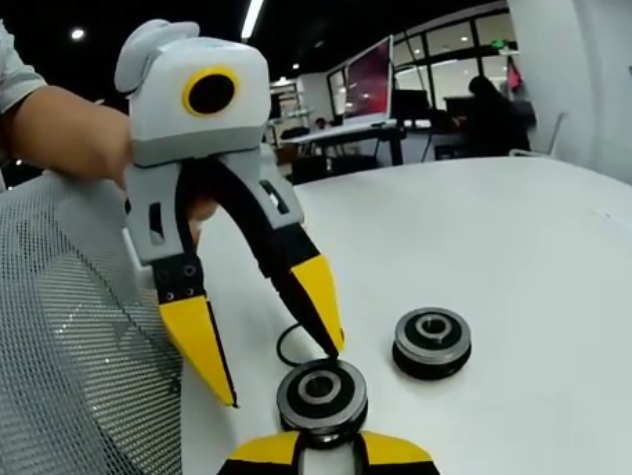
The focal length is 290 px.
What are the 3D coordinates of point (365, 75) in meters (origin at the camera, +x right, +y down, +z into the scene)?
(0.134, -0.473, 0.743)

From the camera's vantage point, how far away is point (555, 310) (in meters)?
0.152

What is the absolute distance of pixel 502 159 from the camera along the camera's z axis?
74.6cm

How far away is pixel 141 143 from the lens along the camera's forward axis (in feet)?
0.386

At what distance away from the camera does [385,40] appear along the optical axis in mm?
610

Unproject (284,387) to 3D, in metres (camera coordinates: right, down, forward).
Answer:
(-0.016, 0.069, 0.123)

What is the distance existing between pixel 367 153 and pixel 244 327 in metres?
2.244

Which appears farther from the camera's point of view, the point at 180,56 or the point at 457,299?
the point at 457,299

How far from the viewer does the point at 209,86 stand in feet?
0.390

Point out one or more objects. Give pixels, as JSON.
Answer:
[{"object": "loose rubber ring", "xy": [289, 346]}]

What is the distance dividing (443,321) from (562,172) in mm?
801

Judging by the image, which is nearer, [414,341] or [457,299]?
[414,341]

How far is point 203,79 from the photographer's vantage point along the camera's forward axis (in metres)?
0.115

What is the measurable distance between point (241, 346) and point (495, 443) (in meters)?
0.162

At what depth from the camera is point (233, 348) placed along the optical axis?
0.590ft

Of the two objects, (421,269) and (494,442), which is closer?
(494,442)

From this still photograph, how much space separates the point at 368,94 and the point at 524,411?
0.802 metres

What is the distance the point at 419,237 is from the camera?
0.294 m
